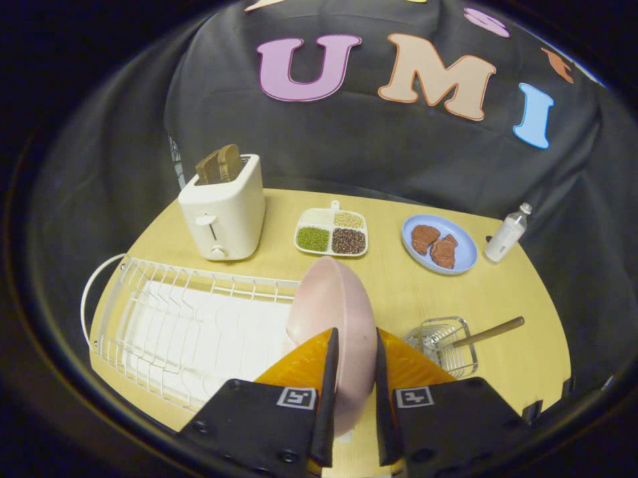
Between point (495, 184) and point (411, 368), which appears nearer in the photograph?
point (411, 368)

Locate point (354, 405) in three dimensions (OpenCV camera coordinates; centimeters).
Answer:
(1.3, 9.6, 7.7)

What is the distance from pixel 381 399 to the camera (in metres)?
0.06

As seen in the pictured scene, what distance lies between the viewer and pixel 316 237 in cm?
47.7

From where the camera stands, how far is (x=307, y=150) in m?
0.66

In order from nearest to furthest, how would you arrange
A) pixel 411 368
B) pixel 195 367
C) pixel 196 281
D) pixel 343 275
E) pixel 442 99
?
pixel 411 368 → pixel 343 275 → pixel 195 367 → pixel 196 281 → pixel 442 99

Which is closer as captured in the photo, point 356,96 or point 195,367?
point 195,367

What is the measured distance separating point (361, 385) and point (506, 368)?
1.304 feet

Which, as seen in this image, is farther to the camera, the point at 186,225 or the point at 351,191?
the point at 351,191

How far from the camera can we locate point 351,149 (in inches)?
24.87

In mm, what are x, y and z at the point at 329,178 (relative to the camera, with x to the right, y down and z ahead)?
(30, -237, 725)

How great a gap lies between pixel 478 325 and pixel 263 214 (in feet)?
1.83

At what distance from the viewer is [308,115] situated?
0.57 meters

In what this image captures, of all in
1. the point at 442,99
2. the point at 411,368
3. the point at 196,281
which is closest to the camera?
the point at 411,368

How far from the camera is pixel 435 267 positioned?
398 mm

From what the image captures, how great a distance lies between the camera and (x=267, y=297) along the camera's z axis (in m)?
0.36

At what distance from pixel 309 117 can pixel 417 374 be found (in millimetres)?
714

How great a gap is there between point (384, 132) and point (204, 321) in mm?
700

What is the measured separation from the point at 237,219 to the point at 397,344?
13.08 inches

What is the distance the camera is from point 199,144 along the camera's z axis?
0.66 m

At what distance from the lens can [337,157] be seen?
65.9 cm

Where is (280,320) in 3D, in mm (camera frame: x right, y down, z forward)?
(-66, 146, 321)

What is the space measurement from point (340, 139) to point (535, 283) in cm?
76.5
